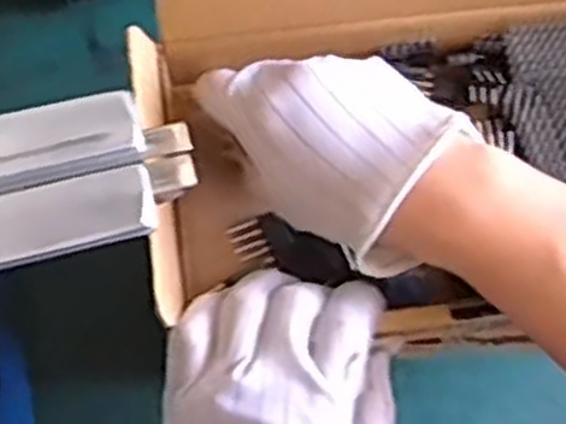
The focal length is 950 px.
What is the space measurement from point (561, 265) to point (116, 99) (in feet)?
0.627

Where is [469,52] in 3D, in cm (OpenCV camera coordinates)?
(10.1, -8.7, 51.3)

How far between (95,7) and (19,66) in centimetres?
7.3

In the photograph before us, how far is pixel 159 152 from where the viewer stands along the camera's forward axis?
1.180 ft

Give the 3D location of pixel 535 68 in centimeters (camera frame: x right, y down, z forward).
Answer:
(13.4, -7.7, 50.5)

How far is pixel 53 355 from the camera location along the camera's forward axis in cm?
64.4

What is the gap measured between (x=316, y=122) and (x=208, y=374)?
0.118 m

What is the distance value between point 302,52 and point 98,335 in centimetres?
26.4

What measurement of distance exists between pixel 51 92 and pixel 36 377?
8.20 inches

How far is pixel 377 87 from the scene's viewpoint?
43.5 cm

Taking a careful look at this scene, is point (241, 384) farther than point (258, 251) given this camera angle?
No

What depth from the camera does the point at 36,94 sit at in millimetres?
702

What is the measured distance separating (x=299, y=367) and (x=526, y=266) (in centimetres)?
10.3

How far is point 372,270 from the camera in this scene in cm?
42.8

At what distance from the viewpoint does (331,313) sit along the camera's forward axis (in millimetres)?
414

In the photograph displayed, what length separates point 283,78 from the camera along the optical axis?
428 mm

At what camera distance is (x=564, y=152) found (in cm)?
49.7

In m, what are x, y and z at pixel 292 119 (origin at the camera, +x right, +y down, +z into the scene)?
(0.004, -0.041, 0.417)

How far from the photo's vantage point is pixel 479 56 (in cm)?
51.3
